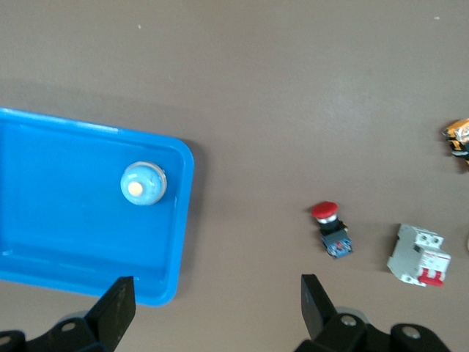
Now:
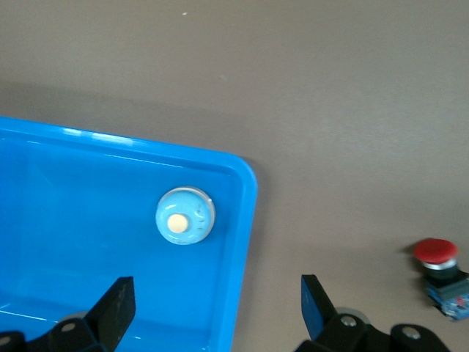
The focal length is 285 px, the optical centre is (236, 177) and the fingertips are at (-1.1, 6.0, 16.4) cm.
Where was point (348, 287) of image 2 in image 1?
[266, 238]
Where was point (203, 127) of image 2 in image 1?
[156, 117]
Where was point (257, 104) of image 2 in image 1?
[197, 99]
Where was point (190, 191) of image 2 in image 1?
[146, 165]
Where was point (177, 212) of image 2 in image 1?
[135, 180]
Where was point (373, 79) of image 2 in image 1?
[285, 82]
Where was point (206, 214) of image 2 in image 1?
[157, 182]
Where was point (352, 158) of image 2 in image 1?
[269, 141]
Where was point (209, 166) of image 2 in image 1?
[160, 146]
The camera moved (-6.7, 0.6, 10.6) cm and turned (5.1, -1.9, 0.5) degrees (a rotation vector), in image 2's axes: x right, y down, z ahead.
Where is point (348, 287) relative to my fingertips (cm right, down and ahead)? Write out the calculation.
Same point in image 1: (266, 238)
Lens distortion: small
Without the rotation = (266, 238) rotated by (-5.1, 1.9, -0.5) degrees = (277, 265)
Disparity in x = 277 - 348 = -71 px
Pixels from centre = 277 - 236 = 41 px
Depth = (focal length · move right - pixels from centre · move ahead) / disparity = (285 · (-6.7) - 41 · 10.6) / (-71) = (-1909.5 - 434.6) / (-71) = -2344.1 / (-71) = 33.0 cm
Right of the camera ≈ 13.1 cm
Down from the camera ≈ 12.9 cm
From the fingertips = (right, down, depth) - fingertips = (13.1, 12.9, 33.0) - (-1.1, 6.0, 16.4) = (14.2, 6.9, 16.6) cm
If I closed now, would that point be between the fingertips? no
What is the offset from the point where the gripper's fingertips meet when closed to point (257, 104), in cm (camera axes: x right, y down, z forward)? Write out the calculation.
Same point in image 1: (197, 99)
Lens distortion: small
Without the rotation = (197, 99) rotated by (-5.1, 1.9, -0.5) degrees = (207, 126)
Disparity in x = 207 - 257 = -50 px
Pixels from centre = 207 - 236 = -29 px
Depth = (focal length · move right - pixels from centre · move ahead) / disparity = (285 · (-6.7) - (-29) · 10.6) / (-50) = (-1909.5 - (-307.4)) / (-50) = -1602.1 / (-50) = 32.0 cm
Right of the camera = (x - centre x) · depth / focal length = (257 - 236) · 32.0 / 285 = 2.4 cm
Down from the camera = (y - centre y) · depth / focal length = (104 - 177) · 32.0 / 285 = -8.2 cm
From the fingertips = (right, down, depth) - fingertips = (2.4, -8.2, 32.0) - (-1.1, 6.0, 16.4) = (3.5, -14.2, 15.6) cm
If I closed now, would that point be between the fingertips? no
